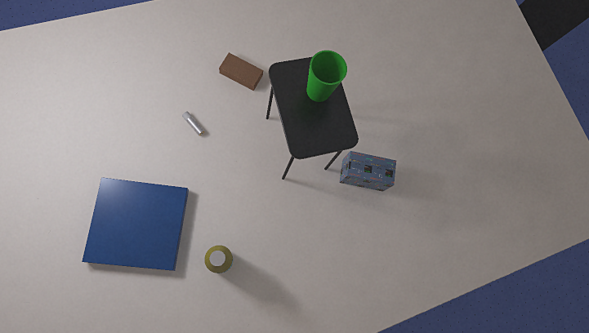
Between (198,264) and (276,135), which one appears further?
(276,135)

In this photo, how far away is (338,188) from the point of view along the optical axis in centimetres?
97.6

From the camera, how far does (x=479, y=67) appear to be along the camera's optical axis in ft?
3.71

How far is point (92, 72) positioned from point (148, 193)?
0.34m

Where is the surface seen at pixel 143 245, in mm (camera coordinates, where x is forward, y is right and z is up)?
(852, -330, -172)

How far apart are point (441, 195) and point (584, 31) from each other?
5.672 feet

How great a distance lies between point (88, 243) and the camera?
2.749 feet

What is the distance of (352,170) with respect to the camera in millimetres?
914

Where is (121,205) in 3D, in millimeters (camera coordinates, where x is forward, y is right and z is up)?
(868, -383, -86)

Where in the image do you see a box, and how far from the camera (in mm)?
(241, 71), 992 mm

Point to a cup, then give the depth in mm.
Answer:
(326,72), 747 mm

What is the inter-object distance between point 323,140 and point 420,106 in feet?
1.47

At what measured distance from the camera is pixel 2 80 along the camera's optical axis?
0.93m

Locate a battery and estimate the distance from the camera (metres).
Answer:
[193,123], 0.950 metres

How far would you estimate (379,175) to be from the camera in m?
0.92

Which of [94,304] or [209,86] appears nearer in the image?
[94,304]

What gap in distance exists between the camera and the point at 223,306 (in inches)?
34.11

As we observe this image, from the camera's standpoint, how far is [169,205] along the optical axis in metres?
0.88

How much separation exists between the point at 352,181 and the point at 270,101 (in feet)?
0.90

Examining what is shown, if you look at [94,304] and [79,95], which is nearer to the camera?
[94,304]
